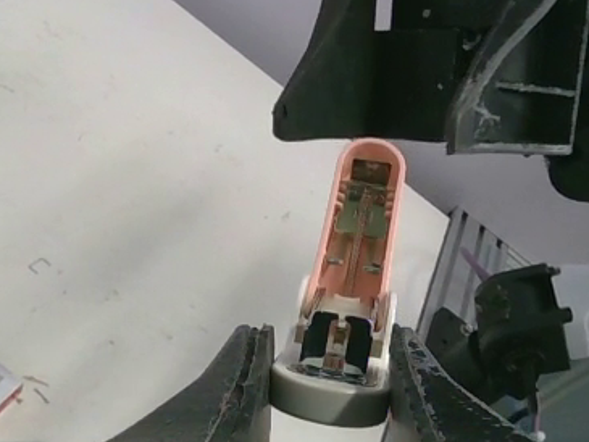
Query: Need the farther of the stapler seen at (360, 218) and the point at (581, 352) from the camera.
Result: The point at (581, 352) is further away.
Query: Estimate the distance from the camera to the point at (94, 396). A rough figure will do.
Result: 16 in.
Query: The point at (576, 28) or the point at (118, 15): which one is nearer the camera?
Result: Going with the point at (576, 28).
